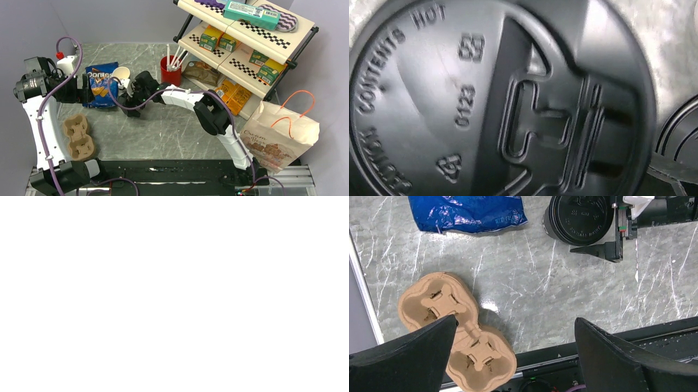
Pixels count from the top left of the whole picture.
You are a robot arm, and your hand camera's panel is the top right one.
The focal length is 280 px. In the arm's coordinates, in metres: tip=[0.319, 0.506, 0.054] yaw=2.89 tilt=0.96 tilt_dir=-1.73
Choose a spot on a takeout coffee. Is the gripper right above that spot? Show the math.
Takeout coffee: at (492, 99)
Going straight down, the gripper lands at: (501, 125)
Error right in the picture ≈ 0.011 m (as if seen from straight overhead; perspective puts the point's pixel left of the landing spot)
Error up in the picture ≈ 0.010 m
Picture right, in the arm's axes = (cos(yaw), sin(yaw)) = (cos(2.89), sin(2.89)) = (-0.969, 0.249)
Picture up, in the arm's axes = (-sin(yaw), cos(yaw)) = (-0.249, -0.969)
Move = error right × picture right + error up × picture up = 0.011 × (-0.969, 0.249) + 0.010 × (-0.249, -0.969) = (-0.013, -0.007) m
Goal = tip + move = (0.319, 0.506) + (-0.013, -0.007) = (0.306, 0.499) m
Distance to move = √((-0.013)² + (-0.007)²) = 0.015 m
Lined up (within 0.02 m)? 0.015 < 0.02, so yes
